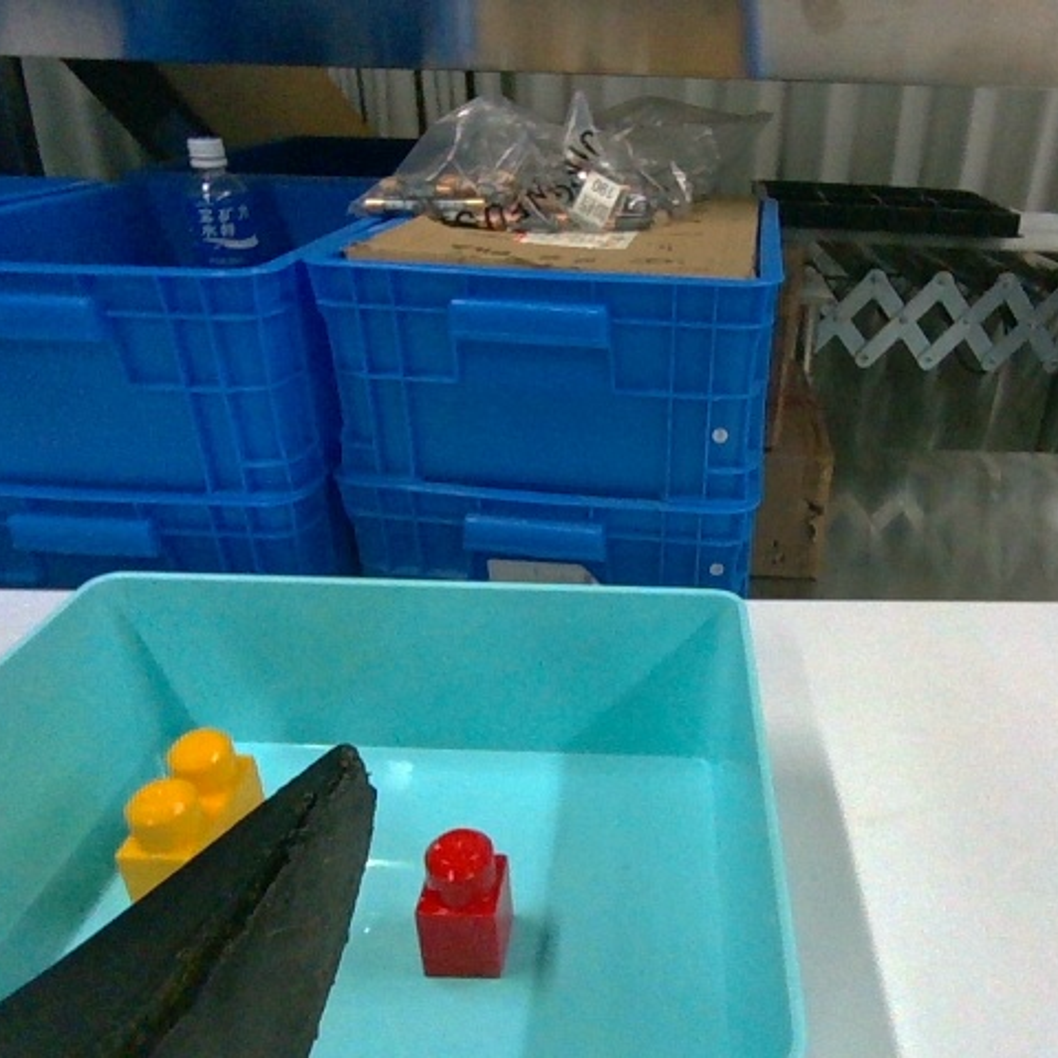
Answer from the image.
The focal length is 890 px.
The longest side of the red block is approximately 59 millimetres.
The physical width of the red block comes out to 35 millimetres.
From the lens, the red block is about 334 millimetres away.
